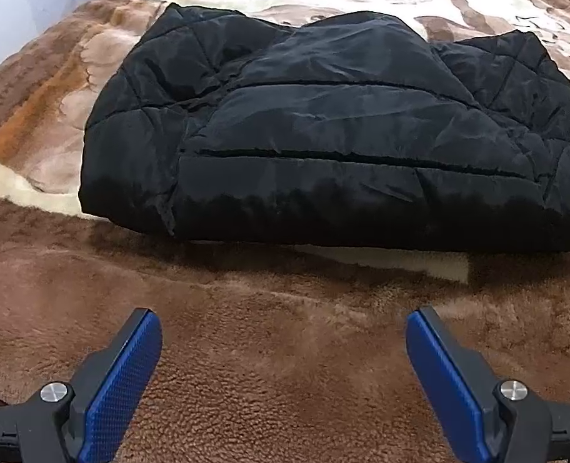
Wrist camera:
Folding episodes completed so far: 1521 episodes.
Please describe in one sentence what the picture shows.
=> A folded black quilted item, resembling a padded jacket, lies on a brown and cream plush blanket, with two blue-padded gripper fingers visible in the foreground.
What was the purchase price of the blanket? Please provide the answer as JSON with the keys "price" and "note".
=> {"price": null, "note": "The purchase price of the blanket cannot be determined from the photo."}
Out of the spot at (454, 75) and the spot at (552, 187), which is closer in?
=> The spot at (552, 187).
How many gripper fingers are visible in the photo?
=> Two gripper fingers.
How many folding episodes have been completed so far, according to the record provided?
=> 1521 episodes.
